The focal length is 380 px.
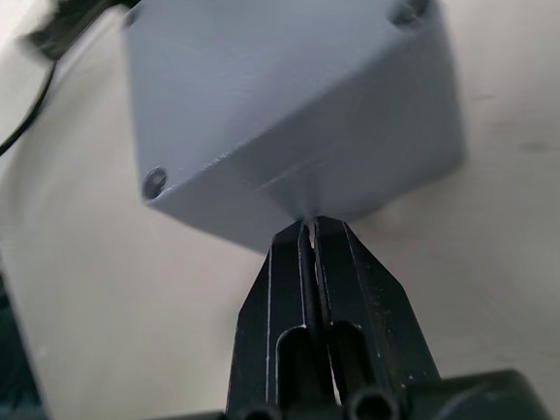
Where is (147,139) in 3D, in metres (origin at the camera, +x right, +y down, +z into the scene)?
(-0.029, -0.016, 0.083)

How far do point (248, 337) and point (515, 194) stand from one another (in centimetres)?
7.9

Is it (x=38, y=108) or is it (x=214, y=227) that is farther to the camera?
(x=38, y=108)

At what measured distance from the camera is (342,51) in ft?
0.218

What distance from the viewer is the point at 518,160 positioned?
101 mm

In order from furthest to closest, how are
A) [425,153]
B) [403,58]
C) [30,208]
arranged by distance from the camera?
[30,208] → [425,153] → [403,58]

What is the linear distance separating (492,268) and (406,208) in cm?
2.7

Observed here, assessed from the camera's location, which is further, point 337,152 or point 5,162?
point 5,162

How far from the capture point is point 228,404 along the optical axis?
0.061 meters

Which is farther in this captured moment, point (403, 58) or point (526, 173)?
point (526, 173)

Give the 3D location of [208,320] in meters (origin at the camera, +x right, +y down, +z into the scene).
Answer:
(-0.022, 0.035, 0.120)

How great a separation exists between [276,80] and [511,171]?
0.071 metres

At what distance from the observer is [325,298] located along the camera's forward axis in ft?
0.235

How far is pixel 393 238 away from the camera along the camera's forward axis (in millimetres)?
106

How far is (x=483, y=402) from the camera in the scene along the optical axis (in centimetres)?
5.0

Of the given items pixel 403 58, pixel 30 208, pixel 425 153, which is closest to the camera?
pixel 403 58

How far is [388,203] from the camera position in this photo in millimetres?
107

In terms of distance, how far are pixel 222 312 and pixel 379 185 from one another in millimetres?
62

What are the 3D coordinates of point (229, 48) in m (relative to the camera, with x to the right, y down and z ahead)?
(-0.011, -0.035, 0.081)

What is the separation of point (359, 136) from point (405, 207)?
0.038 m

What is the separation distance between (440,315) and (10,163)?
22.6 centimetres

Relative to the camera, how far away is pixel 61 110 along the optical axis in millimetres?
205

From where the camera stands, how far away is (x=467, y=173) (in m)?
0.105
